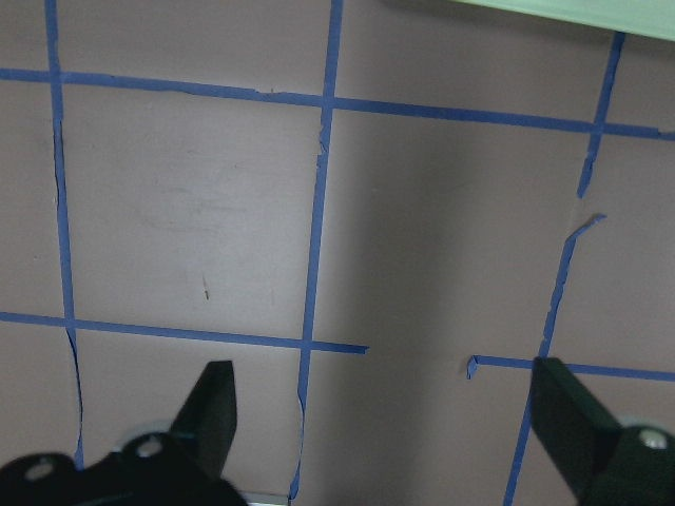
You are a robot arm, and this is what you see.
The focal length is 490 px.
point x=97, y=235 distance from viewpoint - 0.464 metres
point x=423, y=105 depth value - 0.429 metres
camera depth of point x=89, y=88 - 0.426 metres
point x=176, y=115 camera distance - 0.431 metres
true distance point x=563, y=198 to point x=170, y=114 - 0.360 metres
